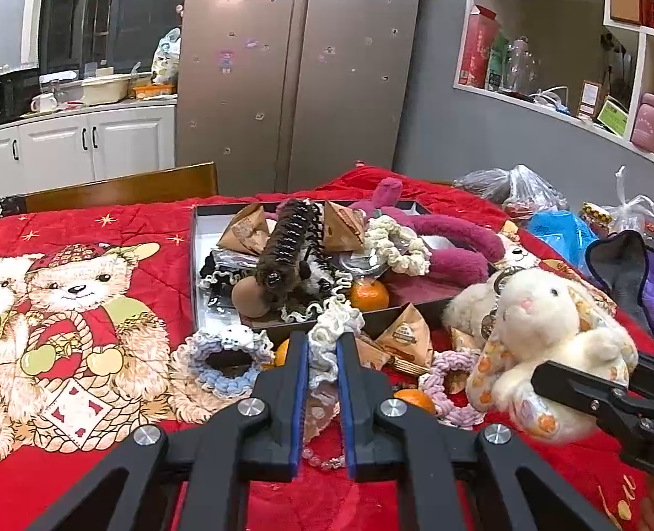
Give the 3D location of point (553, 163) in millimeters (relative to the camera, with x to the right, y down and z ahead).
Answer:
(628, -272, 752)

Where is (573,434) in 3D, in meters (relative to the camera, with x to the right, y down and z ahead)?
(0.127, 0.089, 0.124)

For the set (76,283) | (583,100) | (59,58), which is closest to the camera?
(76,283)

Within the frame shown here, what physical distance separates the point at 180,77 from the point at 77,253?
926 millimetres

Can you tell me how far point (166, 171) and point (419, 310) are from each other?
1.725ft

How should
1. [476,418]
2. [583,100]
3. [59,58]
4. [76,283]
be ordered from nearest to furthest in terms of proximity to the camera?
[476,418], [76,283], [583,100], [59,58]

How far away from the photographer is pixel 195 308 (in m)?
0.25

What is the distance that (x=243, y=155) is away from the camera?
3.977ft

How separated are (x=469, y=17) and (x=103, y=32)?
1931mm

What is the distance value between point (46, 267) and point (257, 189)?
105.7 centimetres

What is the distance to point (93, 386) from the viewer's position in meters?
0.20

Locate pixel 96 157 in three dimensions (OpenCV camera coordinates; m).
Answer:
(-1.131, -0.519, 1.315)

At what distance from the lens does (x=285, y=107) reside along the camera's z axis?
1.16 meters

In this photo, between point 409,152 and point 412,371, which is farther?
point 409,152

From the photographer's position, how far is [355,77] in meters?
1.16

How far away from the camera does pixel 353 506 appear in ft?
0.55

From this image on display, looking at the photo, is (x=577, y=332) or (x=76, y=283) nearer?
(x=577, y=332)

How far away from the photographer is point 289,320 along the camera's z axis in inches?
11.00

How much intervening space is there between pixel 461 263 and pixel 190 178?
0.49 metres

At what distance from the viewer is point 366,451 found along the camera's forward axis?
0.07 meters

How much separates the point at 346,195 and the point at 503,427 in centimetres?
51.4

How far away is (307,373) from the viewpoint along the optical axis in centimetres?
10.9

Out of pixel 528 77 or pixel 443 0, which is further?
pixel 443 0
